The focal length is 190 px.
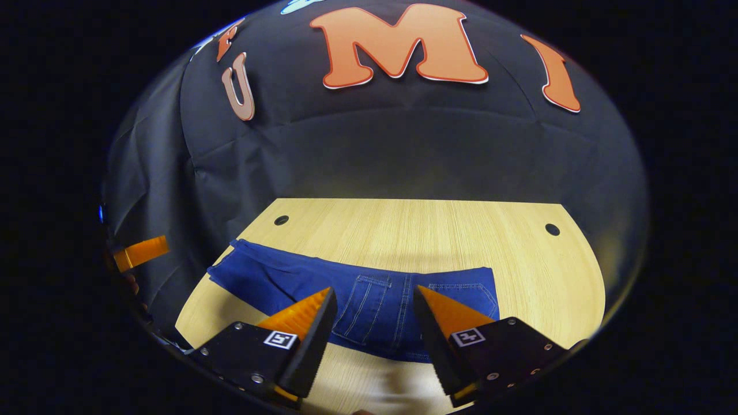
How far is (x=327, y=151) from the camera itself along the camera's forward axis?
1.550 ft

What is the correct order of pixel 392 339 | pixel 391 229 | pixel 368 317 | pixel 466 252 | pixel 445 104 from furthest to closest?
1. pixel 391 229
2. pixel 466 252
3. pixel 445 104
4. pixel 368 317
5. pixel 392 339

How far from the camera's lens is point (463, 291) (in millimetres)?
244

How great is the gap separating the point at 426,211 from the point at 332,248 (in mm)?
286

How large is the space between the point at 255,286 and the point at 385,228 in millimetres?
361

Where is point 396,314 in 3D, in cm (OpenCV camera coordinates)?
(4.0, 17.5, 23.3)

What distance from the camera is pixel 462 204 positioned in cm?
51.2

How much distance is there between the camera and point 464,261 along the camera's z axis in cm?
34.7

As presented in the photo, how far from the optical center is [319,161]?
508mm

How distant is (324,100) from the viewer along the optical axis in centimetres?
35.0

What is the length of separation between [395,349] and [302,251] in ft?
1.11

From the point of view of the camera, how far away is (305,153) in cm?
49.1

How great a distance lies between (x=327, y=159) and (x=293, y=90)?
0.25m

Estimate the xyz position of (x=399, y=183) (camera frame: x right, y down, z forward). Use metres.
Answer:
(0.084, -0.092, 0.512)

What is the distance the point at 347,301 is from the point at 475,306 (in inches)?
8.26

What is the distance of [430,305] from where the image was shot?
0.11 meters

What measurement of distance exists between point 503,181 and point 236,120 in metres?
0.88

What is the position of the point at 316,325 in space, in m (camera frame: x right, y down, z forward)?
(-0.031, 0.075, 0.084)

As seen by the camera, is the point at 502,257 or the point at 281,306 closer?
the point at 281,306

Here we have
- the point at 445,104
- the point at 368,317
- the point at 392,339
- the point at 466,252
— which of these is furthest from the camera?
the point at 466,252

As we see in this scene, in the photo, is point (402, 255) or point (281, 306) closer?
point (281, 306)

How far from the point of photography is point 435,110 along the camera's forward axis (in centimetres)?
32.2

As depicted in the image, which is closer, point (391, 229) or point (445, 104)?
point (445, 104)
